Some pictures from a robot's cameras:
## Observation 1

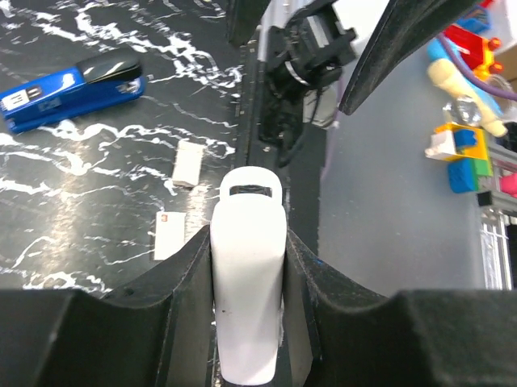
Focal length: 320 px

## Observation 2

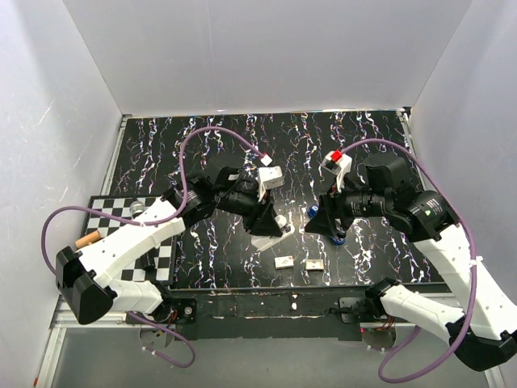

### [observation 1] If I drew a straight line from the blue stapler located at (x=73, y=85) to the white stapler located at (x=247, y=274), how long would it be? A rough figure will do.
Around 304 mm.

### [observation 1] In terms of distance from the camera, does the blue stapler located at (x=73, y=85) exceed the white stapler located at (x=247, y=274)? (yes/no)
Yes.

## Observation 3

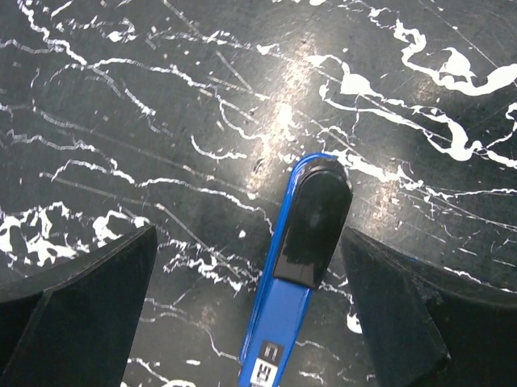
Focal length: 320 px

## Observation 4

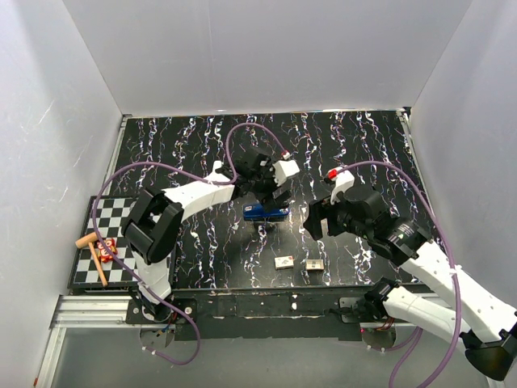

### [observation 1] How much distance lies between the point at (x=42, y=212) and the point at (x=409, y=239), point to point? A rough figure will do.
Around 531 mm.

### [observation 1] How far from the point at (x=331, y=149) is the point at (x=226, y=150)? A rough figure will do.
Around 177 mm.

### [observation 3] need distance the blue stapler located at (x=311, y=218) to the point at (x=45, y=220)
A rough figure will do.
Around 201 mm.

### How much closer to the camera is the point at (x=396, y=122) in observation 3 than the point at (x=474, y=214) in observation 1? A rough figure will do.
421 mm.

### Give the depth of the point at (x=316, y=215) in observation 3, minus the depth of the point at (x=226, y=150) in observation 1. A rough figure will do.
-276 mm.

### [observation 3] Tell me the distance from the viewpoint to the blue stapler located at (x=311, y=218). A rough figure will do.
Around 151 mm.

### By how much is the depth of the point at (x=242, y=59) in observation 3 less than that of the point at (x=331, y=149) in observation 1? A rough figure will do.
294 mm.

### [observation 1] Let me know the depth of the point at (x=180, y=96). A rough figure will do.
Around 415 mm.

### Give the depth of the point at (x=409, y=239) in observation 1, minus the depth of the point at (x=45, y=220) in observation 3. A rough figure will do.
299 mm.

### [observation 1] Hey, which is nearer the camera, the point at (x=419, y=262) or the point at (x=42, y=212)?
The point at (x=42, y=212).

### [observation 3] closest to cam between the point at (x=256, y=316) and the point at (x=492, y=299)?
The point at (x=492, y=299).

